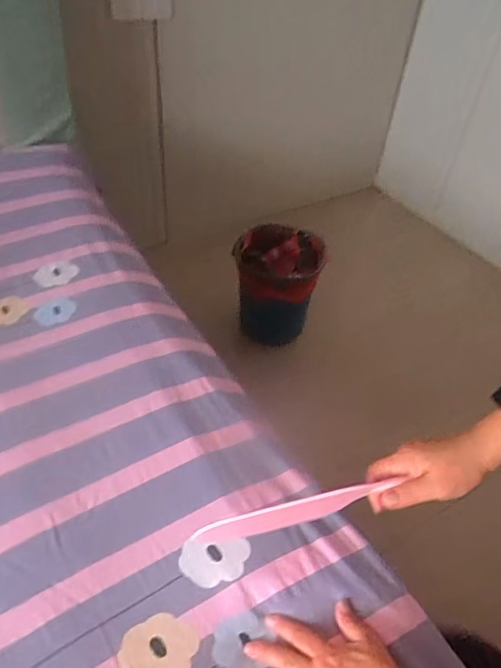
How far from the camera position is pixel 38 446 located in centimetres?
67.0

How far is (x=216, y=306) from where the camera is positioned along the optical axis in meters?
2.336

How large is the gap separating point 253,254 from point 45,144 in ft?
1.923

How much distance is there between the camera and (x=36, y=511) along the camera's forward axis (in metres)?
0.613

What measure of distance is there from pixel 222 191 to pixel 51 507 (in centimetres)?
160.9

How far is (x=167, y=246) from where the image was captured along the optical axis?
2.076 meters

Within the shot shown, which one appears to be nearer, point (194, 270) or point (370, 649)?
point (370, 649)

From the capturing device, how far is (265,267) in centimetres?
139.5

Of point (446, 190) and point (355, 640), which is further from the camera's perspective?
point (446, 190)

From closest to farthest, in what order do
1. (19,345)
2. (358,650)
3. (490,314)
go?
(358,650) < (19,345) < (490,314)

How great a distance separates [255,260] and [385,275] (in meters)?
0.753

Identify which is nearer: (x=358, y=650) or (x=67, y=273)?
(x=358, y=650)

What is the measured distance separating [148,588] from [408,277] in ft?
5.443

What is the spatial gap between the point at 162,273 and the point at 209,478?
156.2 cm

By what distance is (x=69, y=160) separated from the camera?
3.874 ft

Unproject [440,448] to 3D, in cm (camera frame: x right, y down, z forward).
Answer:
(18.1, 10.8, 48.2)

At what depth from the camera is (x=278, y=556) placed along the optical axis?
59.3cm

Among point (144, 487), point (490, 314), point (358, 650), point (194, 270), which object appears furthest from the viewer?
point (194, 270)

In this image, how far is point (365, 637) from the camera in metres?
0.524

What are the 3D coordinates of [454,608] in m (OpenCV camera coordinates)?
(0.353, 0.475, 0.877)

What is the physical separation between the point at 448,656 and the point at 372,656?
90mm

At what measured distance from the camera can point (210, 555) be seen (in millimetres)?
585

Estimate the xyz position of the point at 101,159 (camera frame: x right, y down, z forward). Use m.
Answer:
(-0.502, -0.589, 1.712)
